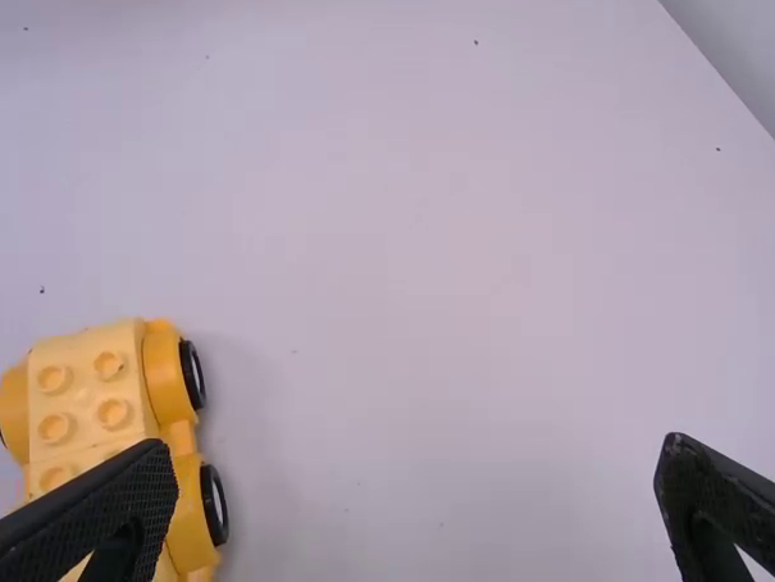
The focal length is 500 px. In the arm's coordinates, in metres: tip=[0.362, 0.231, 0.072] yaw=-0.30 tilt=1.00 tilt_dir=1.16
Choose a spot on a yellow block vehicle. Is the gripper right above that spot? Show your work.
Yellow block vehicle: at (91, 392)
Where the gripper would land: (363, 520)
Offset right in the picture ≈ -0.091 m
Offset up in the picture ≈ 0.031 m
Picture right, in the arm's axes = (cos(yaw), sin(yaw)) = (cos(-0.30), sin(-0.30)) = (0.955, -0.296)
Picture up, in the arm's axes = (-sin(yaw), cos(yaw)) = (0.296, 0.955)
Move = offset right * picture right + offset up * picture up = -0.091 * (0.955, -0.296) + 0.031 * (0.296, 0.955) = (-0.078, 0.057) m
Goal = tip + move = (0.362, 0.231) + (-0.078, 0.057) = (0.284, 0.288) m
Length of the move = sqrt((-0.078)^2 + 0.057^2) = 0.097 m
Lined up (within 0.02 m)? 0.097 >= 0.02, so no
